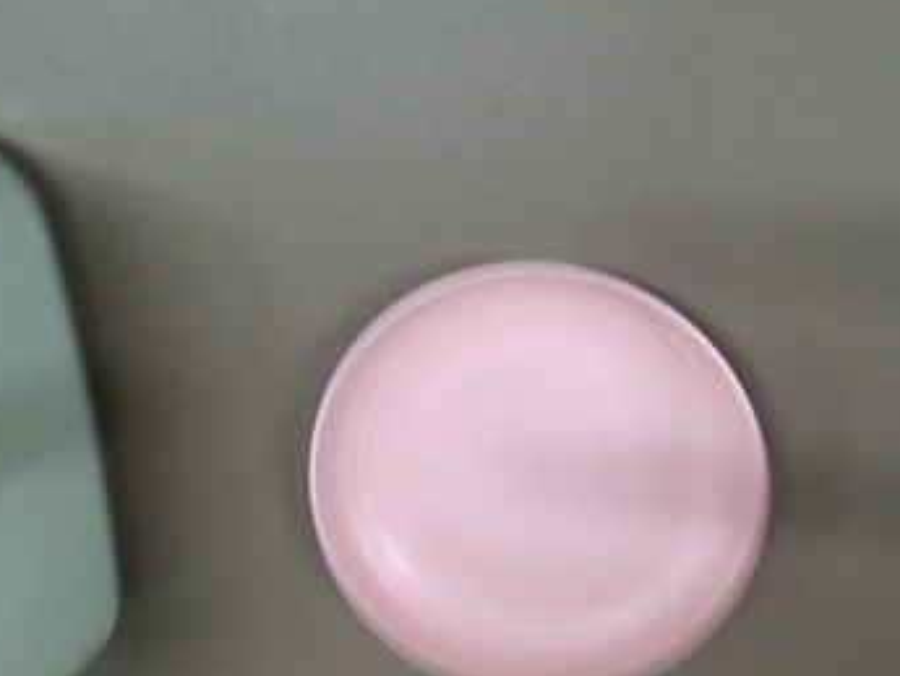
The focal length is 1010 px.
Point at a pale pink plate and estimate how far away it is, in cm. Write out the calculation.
Location: (541, 481)
Edge pixels: (309, 481), (770, 481)
Span in pixels = 770 − 309 = 461 px
Actual span ≈ 20.5 cm
Distance = focal length × actual span / span in pixels = 1010 × 20.5 / 461 = 44.9 cm
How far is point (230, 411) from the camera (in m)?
0.460
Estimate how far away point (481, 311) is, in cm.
43.4
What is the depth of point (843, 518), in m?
0.460
